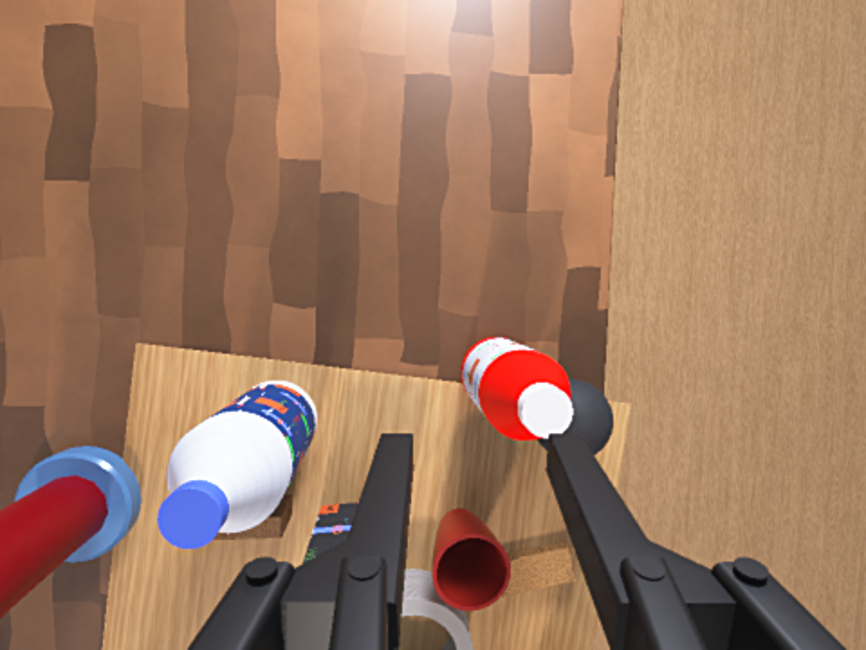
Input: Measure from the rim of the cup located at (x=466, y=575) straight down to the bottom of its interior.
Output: 7.0 centimetres
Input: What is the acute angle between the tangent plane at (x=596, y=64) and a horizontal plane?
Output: 0 degrees
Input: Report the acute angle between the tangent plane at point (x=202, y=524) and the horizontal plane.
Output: 0 degrees
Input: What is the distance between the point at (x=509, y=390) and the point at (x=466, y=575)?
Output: 19.8 centimetres
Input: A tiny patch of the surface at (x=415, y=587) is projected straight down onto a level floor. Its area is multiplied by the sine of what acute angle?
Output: 0 degrees
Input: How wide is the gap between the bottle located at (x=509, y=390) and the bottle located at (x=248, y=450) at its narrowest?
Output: 12.8 centimetres
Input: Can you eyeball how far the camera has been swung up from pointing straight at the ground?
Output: 6 degrees
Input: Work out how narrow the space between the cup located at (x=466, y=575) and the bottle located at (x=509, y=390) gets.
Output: 8.4 centimetres
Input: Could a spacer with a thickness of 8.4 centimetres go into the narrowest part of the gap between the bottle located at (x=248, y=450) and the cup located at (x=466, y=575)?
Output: yep
